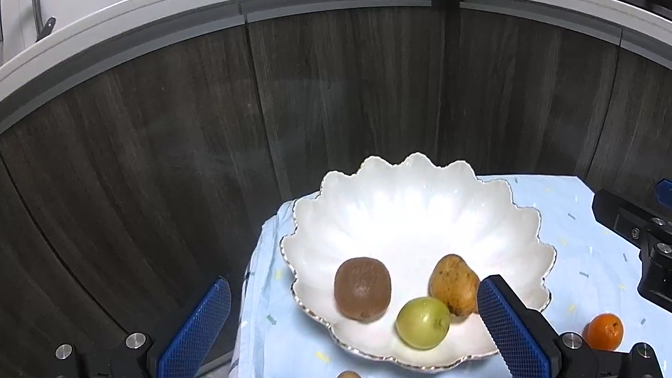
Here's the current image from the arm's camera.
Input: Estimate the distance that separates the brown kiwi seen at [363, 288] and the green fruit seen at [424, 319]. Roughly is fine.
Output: 6 cm.
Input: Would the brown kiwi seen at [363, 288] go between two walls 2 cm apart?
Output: No.
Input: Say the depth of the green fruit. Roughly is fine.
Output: 23 cm.
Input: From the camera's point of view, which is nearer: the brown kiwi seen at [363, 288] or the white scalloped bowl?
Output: The brown kiwi.
